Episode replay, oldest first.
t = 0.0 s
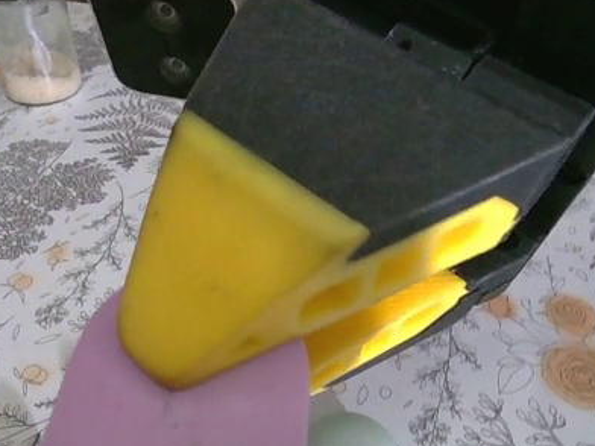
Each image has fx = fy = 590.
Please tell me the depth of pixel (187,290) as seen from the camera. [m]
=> 0.085 metres.
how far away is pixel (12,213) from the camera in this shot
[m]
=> 0.371 metres.
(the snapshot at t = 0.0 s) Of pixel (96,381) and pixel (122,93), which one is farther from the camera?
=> Pixel (122,93).
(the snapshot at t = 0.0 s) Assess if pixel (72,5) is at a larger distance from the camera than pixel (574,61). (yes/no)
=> Yes.
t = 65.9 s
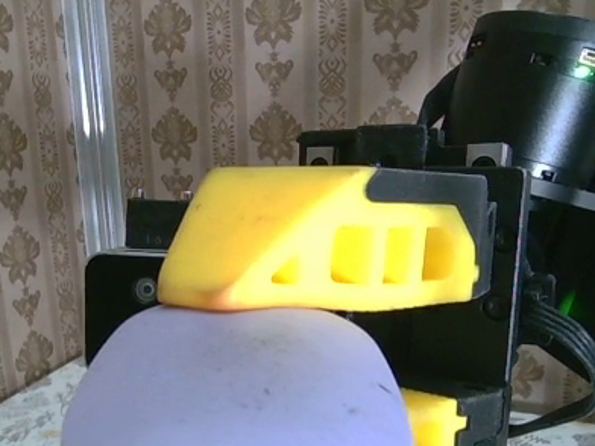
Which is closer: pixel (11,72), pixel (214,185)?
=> Pixel (214,185).
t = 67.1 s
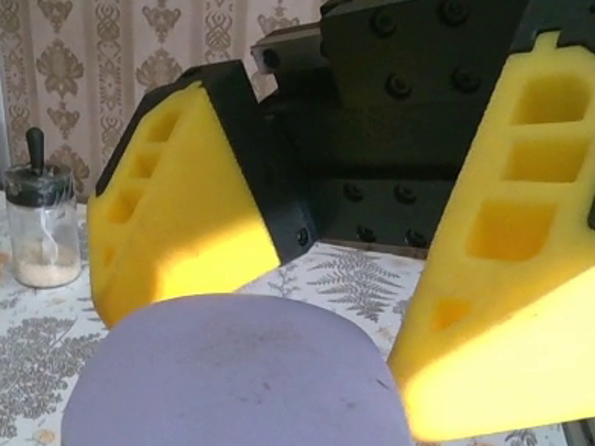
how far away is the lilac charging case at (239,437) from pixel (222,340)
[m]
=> 0.018 metres.
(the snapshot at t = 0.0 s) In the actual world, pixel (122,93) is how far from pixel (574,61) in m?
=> 0.449 metres.
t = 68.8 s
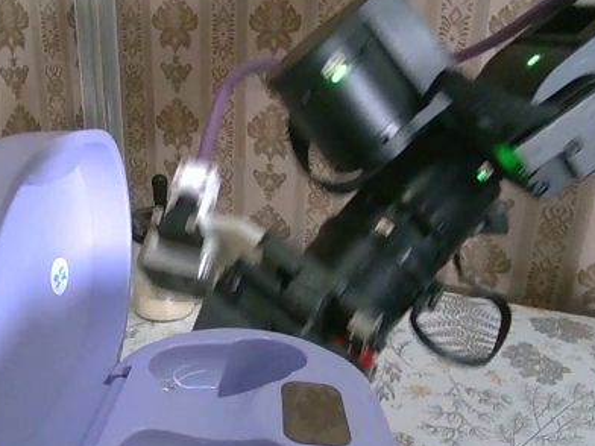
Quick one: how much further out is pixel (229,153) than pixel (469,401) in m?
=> 0.316 metres.
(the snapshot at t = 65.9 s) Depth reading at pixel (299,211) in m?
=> 0.097 metres.
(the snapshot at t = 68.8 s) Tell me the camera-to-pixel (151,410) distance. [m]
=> 0.074 metres.
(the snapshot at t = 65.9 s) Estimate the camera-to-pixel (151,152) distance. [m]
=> 0.793 metres.
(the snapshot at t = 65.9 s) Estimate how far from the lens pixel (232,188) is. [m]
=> 0.105 metres.
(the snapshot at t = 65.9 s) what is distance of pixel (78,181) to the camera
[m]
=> 0.796 metres.
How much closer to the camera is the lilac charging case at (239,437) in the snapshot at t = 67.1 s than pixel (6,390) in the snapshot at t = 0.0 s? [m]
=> 0.213 metres.
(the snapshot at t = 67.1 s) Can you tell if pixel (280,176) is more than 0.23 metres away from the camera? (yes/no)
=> No.
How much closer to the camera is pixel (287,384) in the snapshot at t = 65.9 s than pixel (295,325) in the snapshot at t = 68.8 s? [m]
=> 0.160 metres.
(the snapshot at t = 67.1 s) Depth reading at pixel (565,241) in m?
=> 0.082 metres.
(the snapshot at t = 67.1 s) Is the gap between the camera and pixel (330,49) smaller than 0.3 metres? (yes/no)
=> Yes.
